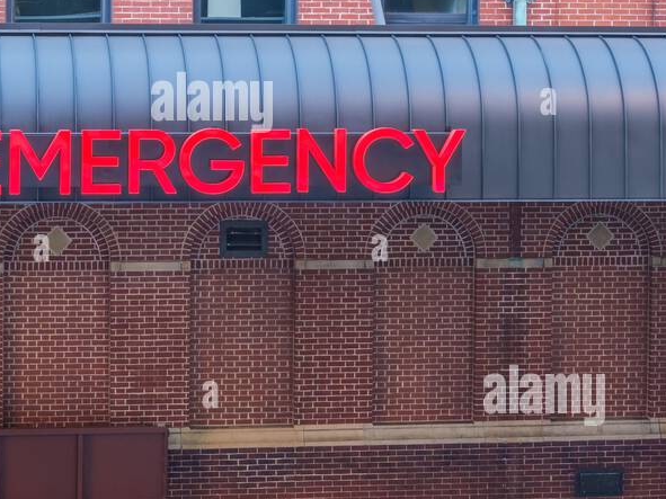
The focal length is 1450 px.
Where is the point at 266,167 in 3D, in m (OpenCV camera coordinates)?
(-0.59, -0.73, 12.94)

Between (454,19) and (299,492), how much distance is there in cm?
546

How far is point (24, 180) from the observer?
12648 mm

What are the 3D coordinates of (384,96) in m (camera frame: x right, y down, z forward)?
(0.47, -1.39, 13.20)

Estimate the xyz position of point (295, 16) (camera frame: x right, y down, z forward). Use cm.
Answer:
(-40, -255, 1574)

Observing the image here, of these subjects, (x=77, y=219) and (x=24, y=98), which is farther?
(x=77, y=219)

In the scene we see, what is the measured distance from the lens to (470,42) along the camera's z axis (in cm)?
1371

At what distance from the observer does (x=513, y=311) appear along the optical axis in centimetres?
1609

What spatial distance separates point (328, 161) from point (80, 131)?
2233 millimetres

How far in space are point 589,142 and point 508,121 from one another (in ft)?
2.57

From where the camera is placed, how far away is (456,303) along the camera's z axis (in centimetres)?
1603

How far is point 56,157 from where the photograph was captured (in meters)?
12.7

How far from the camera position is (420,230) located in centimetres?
1584

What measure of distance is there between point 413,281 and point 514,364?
4.76 feet

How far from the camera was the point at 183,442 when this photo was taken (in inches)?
611

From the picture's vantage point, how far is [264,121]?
1300 centimetres

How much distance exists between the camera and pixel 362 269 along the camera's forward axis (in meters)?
15.7

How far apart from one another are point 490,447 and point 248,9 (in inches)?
215

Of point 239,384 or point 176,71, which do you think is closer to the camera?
point 176,71

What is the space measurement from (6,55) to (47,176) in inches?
46.8

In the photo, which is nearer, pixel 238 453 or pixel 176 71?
pixel 176 71
